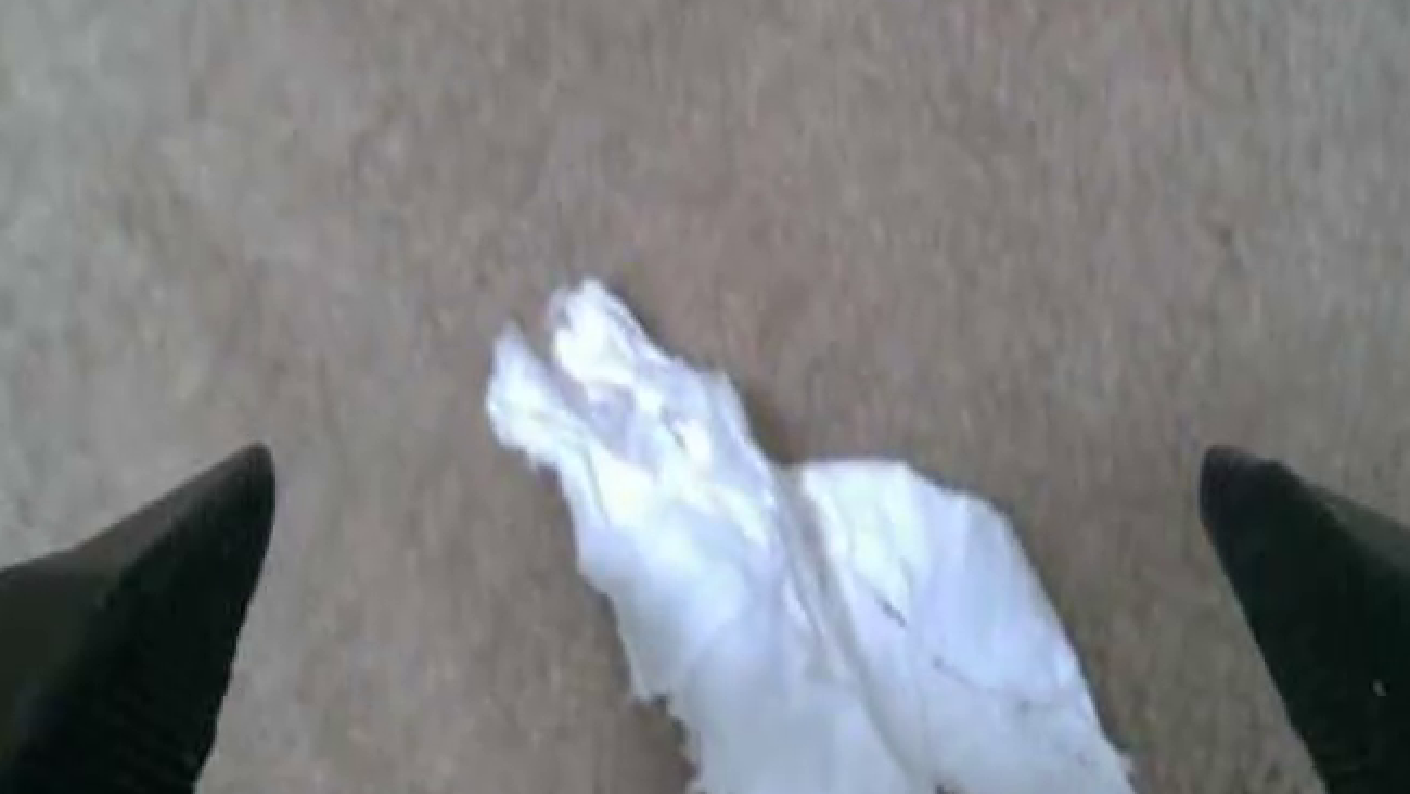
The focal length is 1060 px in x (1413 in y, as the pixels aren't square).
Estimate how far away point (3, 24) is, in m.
0.210
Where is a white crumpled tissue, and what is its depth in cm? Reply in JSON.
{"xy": [805, 669], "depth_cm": 16.2}
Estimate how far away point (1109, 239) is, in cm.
17.6
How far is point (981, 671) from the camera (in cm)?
16.3
